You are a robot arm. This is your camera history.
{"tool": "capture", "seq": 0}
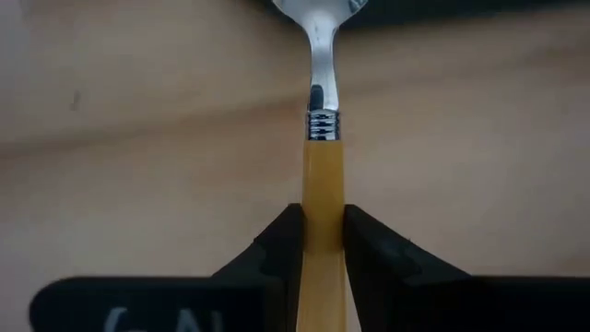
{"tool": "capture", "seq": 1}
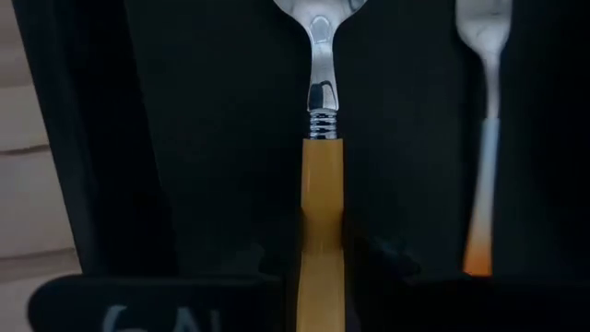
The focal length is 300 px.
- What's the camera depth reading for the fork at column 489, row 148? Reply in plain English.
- The camera is 0.112 m from the fork at column 489, row 148.
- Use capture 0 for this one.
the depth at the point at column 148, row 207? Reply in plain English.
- Somewhere near 0.160 m.
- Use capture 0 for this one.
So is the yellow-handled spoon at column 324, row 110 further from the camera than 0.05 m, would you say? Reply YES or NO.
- YES
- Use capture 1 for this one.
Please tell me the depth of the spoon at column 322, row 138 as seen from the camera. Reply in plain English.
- I'd say 0.098 m.
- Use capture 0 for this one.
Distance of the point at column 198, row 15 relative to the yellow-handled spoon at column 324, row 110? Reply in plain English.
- It's about 0.103 m.
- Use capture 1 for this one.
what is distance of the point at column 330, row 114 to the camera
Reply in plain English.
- 0.098 m, roughly.
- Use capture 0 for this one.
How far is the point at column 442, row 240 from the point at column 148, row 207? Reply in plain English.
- roughly 0.171 m
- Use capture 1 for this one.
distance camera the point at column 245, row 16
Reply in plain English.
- It's 0.099 m away.
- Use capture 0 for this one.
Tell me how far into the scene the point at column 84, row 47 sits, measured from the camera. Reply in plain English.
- That's 0.149 m.
